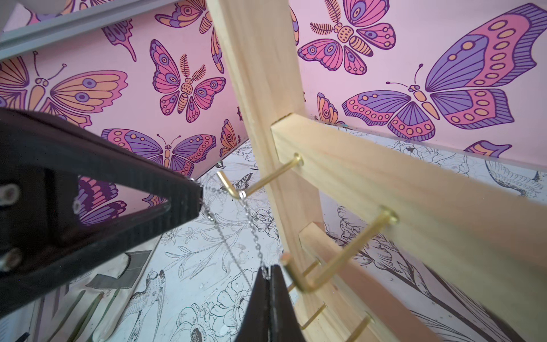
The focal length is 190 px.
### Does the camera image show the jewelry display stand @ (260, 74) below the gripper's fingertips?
No.

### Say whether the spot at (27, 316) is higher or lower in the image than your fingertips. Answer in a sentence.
The spot at (27, 316) is lower in the image.

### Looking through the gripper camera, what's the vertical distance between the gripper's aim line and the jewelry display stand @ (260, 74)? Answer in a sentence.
Aligning the fingers with the jewelry display stand @ (260, 74), as seen in the wrist camera, takes a vertical move of 8.4 centimetres up.

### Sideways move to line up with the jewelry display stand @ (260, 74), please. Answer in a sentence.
The off-center distance of the jewelry display stand @ (260, 74) from the gripper centerline is 0.5 centimetres to the left.

